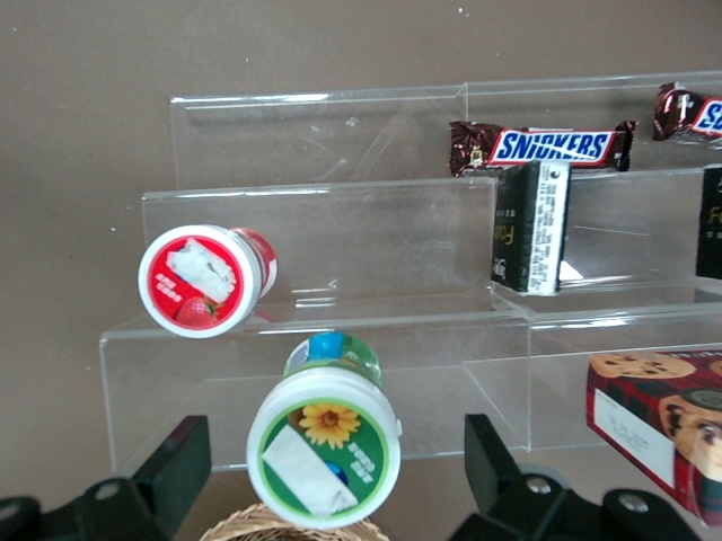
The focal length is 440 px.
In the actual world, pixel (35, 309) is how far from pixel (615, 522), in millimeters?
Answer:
441mm.
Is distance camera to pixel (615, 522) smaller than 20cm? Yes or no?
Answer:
Yes.
